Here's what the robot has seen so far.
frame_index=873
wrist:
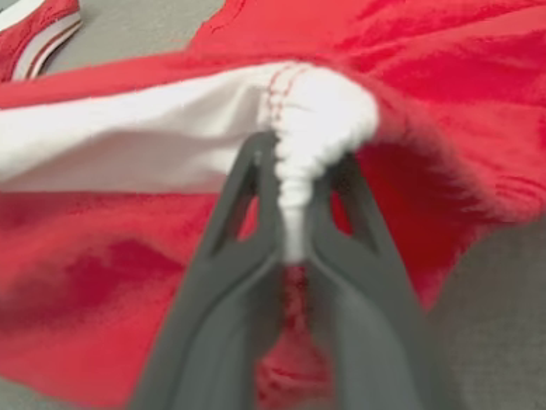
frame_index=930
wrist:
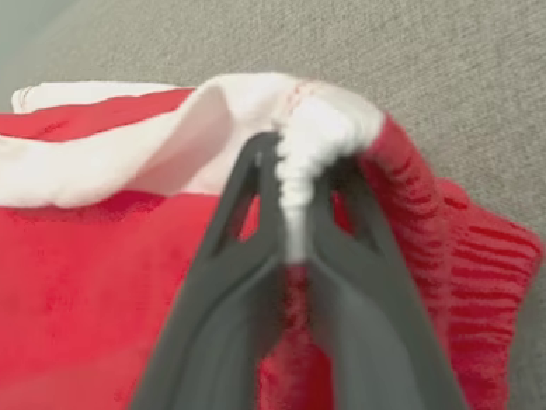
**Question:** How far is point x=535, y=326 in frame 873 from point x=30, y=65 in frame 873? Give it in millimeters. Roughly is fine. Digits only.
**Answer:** 421

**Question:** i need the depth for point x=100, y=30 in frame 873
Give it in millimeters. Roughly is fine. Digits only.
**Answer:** 521

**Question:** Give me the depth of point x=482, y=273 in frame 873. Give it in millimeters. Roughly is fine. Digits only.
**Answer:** 218

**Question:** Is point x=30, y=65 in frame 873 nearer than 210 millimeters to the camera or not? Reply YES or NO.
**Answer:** NO

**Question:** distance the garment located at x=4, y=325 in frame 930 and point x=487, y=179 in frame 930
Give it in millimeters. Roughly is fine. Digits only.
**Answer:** 142

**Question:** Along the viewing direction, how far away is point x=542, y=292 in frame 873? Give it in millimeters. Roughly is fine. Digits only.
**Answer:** 205

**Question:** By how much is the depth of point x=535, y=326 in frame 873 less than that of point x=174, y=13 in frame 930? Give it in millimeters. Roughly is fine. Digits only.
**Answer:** 99

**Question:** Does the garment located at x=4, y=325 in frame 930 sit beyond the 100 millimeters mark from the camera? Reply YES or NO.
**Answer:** YES

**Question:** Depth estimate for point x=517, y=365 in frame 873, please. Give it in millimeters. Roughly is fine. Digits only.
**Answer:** 200

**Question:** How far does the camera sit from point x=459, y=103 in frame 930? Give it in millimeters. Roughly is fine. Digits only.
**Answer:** 172

